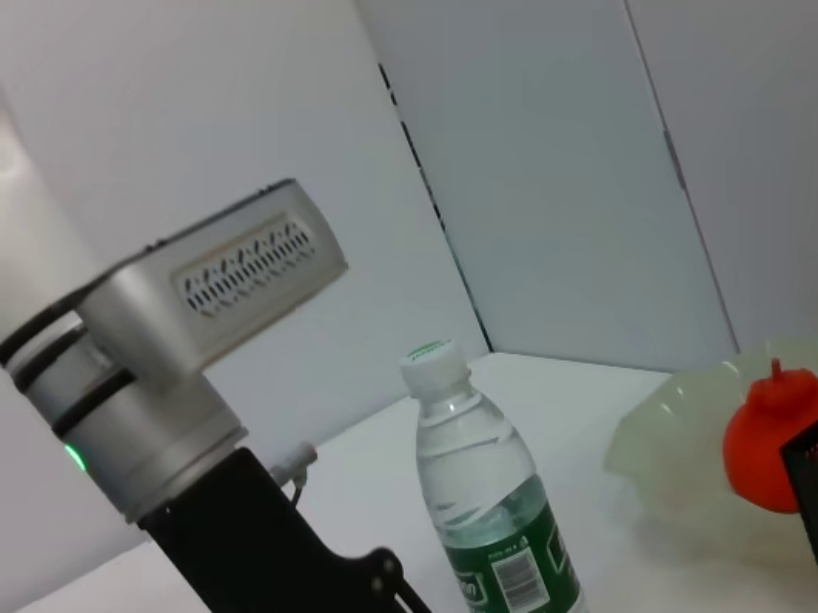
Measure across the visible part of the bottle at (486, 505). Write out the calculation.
True size ≈ 6.0 cm
Edge pixels: (433, 525), (543, 484)
Apparent size = √((543 - 433)² + (525 - 484)²) = 117 px
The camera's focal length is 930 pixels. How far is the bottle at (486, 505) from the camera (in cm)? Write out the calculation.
Distance from the camera = focal length · true size / apparent size = 930 · 6.0 / 117 = 47.7 cm
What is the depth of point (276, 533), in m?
0.386
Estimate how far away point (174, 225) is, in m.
0.917
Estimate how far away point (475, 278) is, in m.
1.049
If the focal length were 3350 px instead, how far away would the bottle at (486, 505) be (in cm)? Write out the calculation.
Distance from the camera = focal length · true size / apparent size = 3350 · 6.0 / 117 = 171.8 cm
